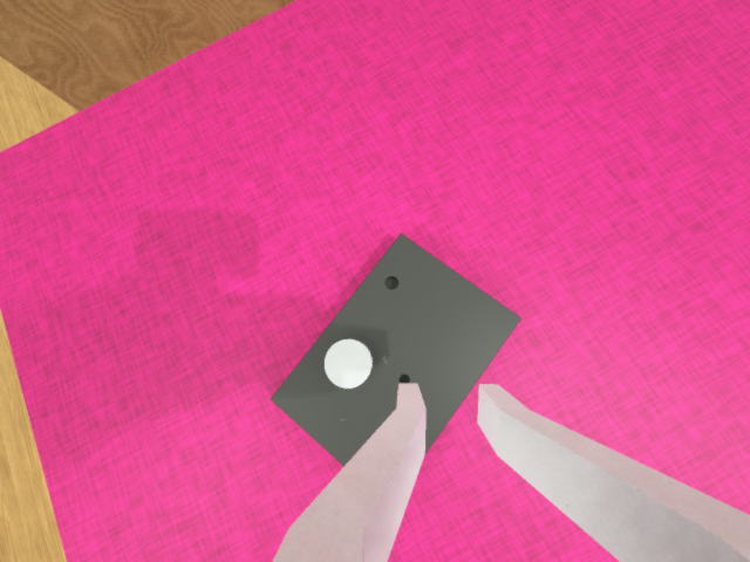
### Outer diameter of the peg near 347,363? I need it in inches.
1.0

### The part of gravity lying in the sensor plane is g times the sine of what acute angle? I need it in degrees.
11

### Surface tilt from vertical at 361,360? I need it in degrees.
90

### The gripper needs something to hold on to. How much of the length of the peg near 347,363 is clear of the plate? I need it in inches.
0.3

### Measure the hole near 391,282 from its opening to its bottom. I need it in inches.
0.3

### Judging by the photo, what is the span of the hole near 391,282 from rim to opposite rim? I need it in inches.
0.3

